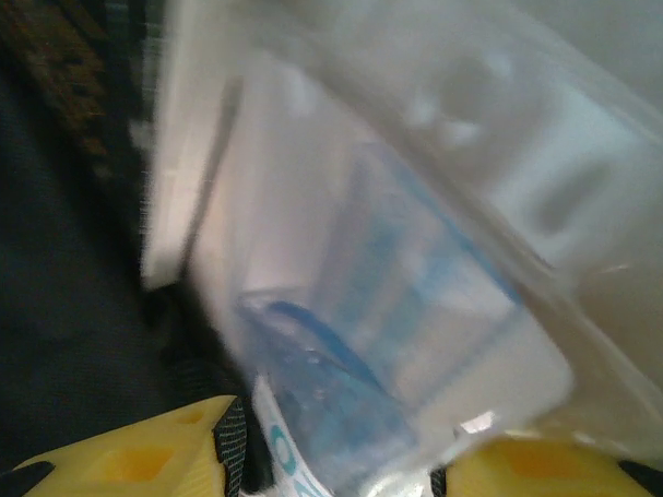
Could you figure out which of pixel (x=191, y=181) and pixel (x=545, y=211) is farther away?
My answer is pixel (x=191, y=181).

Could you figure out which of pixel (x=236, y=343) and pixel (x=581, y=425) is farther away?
My answer is pixel (x=236, y=343).

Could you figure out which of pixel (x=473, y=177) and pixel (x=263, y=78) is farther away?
My answer is pixel (x=263, y=78).

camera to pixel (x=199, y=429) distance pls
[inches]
Somewhere near 2.9 inches.

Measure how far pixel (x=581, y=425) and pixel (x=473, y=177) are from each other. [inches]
I get 1.8 inches.

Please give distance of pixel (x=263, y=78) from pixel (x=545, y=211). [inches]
About 2.3 inches apart.

